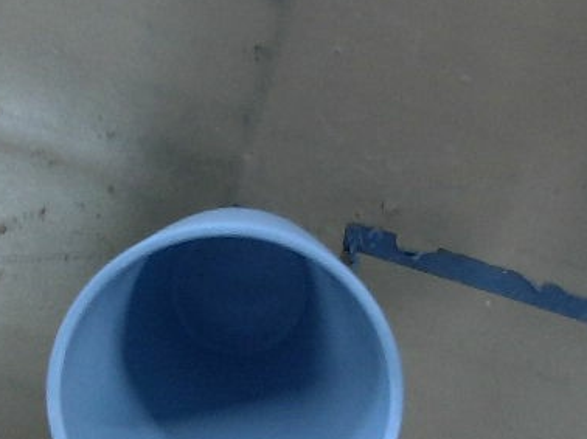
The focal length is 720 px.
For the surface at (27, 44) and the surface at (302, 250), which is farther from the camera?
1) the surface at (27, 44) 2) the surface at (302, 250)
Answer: 1
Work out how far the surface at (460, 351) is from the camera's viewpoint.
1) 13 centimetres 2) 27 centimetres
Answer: 2
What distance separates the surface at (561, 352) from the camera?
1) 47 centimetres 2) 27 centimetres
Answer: 2
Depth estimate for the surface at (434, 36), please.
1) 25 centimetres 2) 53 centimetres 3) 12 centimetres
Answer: 1
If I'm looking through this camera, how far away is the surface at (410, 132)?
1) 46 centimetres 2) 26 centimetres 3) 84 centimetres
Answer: 2
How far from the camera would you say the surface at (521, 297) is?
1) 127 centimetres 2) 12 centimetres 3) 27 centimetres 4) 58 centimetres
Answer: 3
